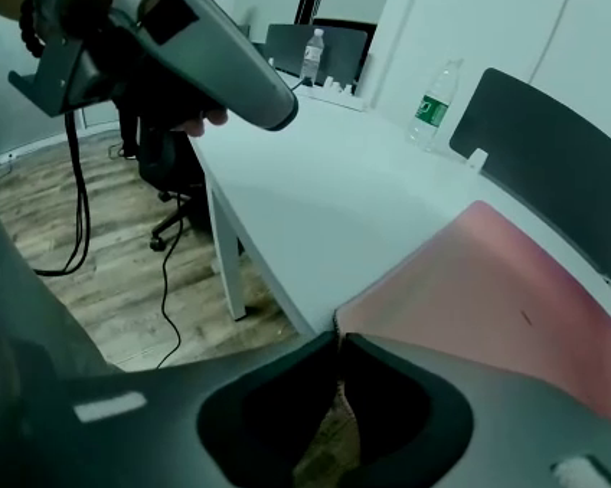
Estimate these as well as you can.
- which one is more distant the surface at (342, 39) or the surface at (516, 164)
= surface at (342, 39)
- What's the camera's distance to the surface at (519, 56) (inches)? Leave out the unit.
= 11.2
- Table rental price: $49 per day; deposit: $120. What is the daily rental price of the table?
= $49 per day
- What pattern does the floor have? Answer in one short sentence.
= The floor has a wood-grain plank pattern.
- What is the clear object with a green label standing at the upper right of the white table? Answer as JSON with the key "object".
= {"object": "plastic bottle"}
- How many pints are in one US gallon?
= 8 pints
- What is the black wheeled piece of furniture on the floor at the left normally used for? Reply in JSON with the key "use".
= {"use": "sitting on"}
